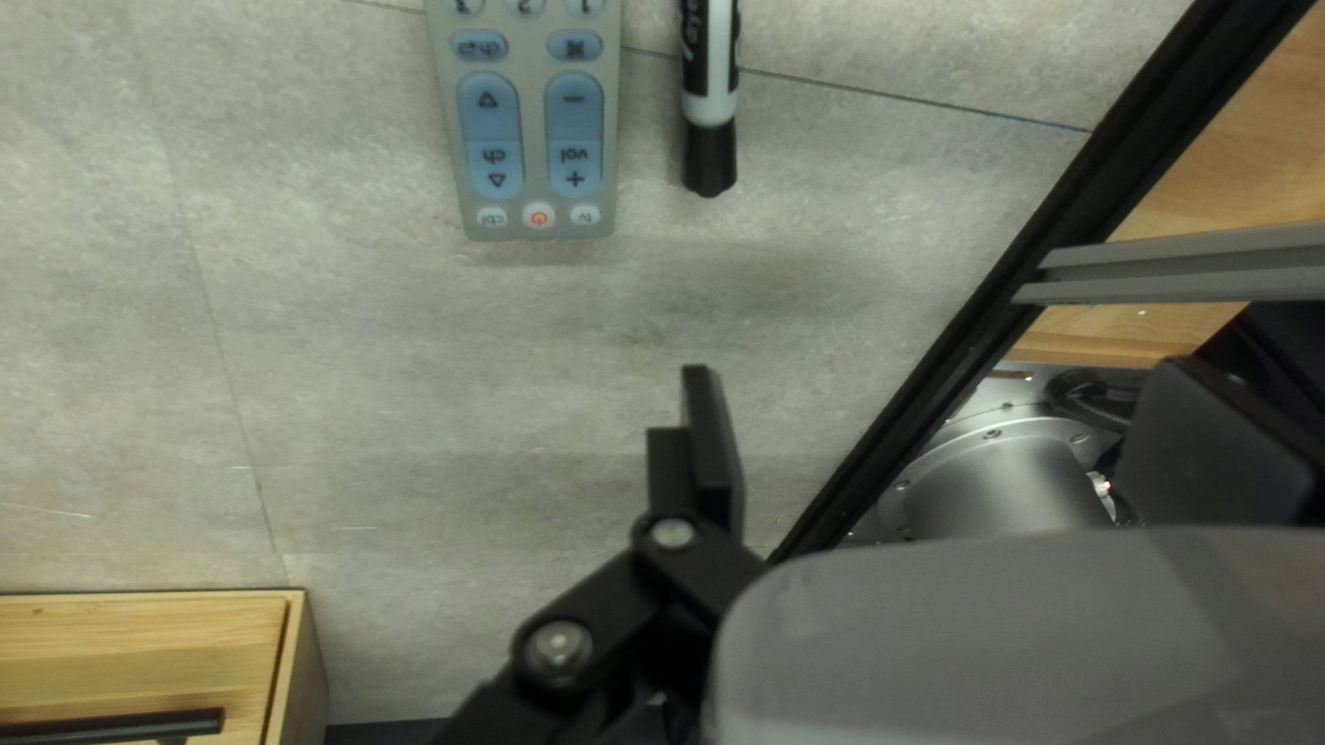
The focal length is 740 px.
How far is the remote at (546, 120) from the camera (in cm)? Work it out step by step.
True size ≈ 4.6 cm
Opposite edges: (445, 120), (617, 120)
Size in the image = 617 − 445 = 172 px
Distance from the camera = focal length × true size / size in the image = 740 × 4.6 / 172 = 19.8 cm
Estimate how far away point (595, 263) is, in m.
0.27
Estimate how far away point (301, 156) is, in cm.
22.5
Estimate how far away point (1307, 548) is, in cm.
8.0
